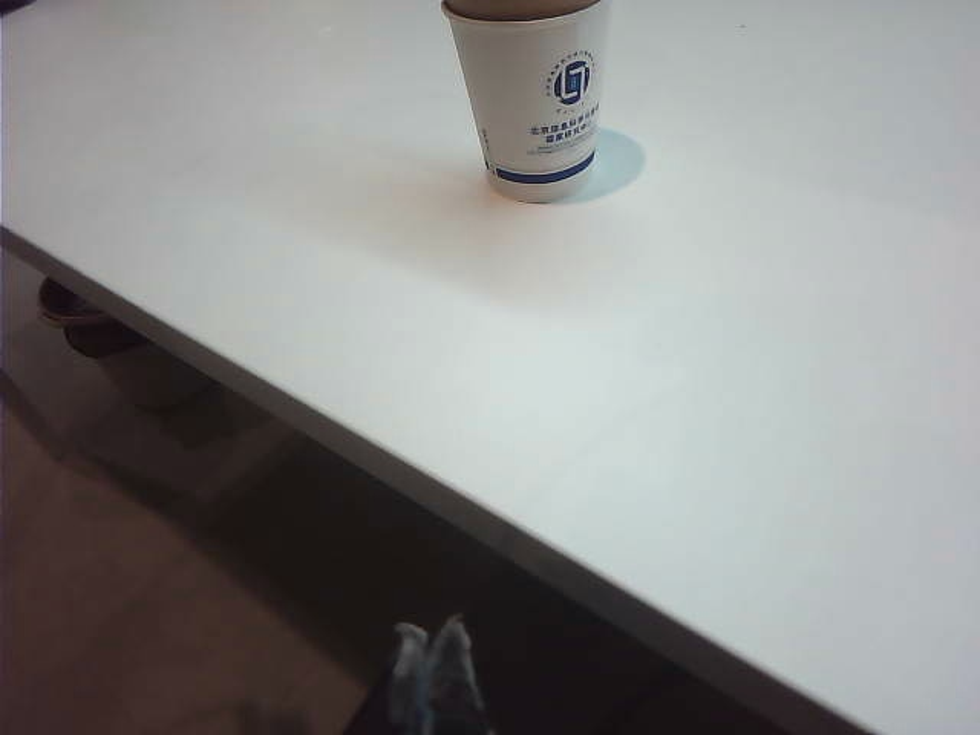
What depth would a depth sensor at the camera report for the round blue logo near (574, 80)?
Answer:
29.7cm.
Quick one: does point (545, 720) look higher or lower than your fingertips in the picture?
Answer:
Lower.
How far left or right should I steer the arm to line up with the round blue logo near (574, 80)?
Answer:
3.6cm to the right.
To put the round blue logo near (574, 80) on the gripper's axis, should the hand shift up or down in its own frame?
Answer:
Up.
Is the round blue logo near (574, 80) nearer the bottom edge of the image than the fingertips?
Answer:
No.
